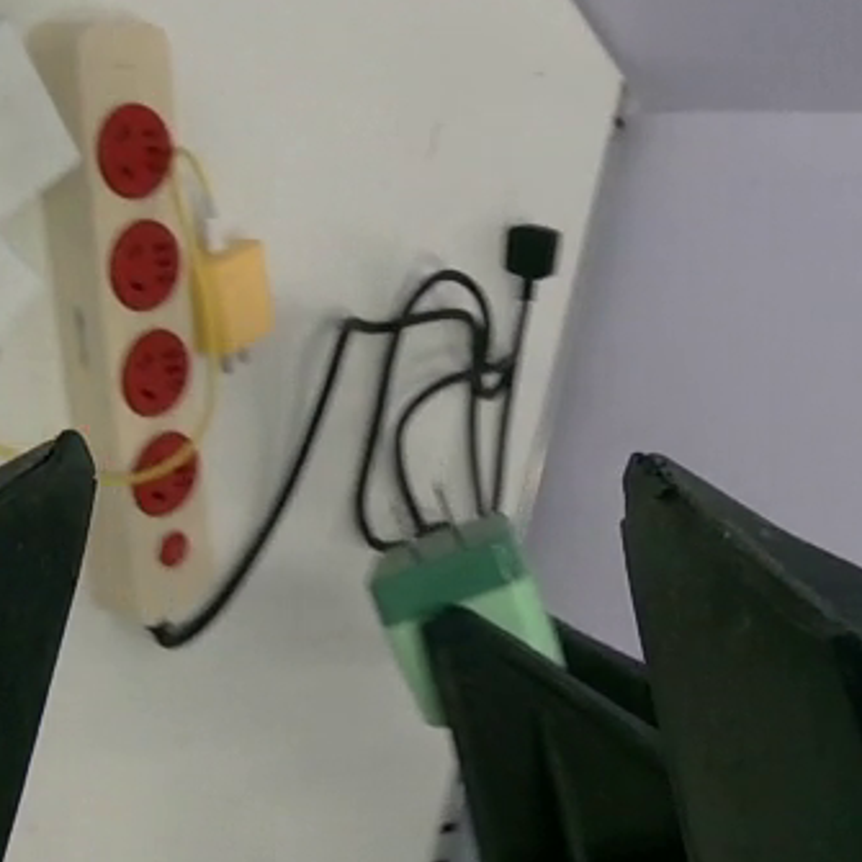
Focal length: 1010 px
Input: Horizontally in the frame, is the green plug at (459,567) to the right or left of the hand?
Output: right
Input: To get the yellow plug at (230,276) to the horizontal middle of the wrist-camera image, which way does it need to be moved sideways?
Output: right
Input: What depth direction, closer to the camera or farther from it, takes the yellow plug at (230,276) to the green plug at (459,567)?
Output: closer
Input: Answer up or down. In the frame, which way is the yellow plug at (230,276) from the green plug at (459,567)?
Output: up
